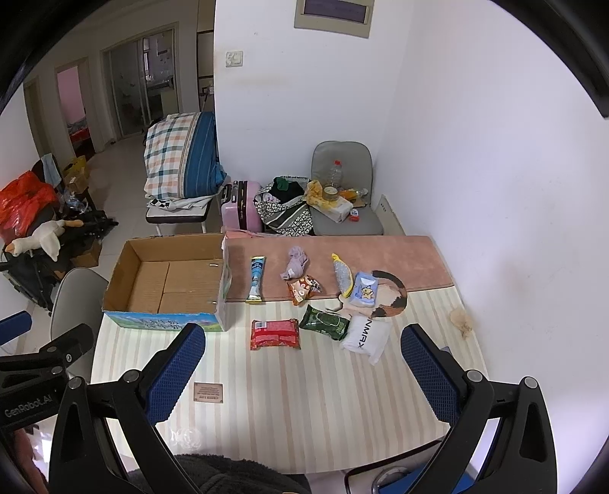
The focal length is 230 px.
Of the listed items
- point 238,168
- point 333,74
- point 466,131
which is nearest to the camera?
point 466,131

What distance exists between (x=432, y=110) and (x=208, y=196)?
49.09 inches

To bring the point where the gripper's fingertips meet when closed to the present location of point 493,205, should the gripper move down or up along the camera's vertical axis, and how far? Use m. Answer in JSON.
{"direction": "up", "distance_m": 0.189}

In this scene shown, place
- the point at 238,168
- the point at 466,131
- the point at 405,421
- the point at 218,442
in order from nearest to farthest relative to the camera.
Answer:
the point at 218,442 < the point at 405,421 < the point at 466,131 < the point at 238,168

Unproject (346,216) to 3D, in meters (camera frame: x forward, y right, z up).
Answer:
(1.298, 0.249, 0.227)

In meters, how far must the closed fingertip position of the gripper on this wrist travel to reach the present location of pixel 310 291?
0.528

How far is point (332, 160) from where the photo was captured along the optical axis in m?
1.278

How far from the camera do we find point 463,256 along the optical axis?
66.8cm

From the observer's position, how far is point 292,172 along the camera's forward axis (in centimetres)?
139.7

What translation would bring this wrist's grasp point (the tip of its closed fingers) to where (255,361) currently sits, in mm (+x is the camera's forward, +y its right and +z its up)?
(382, -114, -212)

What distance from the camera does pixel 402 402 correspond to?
45.6cm

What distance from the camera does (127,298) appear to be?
545 millimetres

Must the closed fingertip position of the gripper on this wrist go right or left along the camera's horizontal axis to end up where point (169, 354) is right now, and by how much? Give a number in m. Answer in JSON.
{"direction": "left", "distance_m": 0.054}

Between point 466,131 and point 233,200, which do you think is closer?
point 466,131

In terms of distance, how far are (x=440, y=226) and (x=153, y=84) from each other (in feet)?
15.027

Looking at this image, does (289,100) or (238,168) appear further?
(238,168)

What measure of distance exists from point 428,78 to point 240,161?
1129mm

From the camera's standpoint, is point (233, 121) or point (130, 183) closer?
point (233, 121)

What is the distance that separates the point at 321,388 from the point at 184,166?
1281mm

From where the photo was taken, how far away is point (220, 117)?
3.501 ft

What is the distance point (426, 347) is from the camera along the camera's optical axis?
0.084 metres

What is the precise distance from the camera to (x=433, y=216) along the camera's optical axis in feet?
2.745

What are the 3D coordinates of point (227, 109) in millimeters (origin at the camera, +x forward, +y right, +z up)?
(1038, -407, 798)

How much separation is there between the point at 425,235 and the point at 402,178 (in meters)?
0.344

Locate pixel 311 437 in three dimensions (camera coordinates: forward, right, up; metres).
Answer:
(0.402, 0.020, -0.397)

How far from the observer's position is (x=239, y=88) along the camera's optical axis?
95.2 centimetres

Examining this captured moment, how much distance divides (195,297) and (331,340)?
38.3 cm
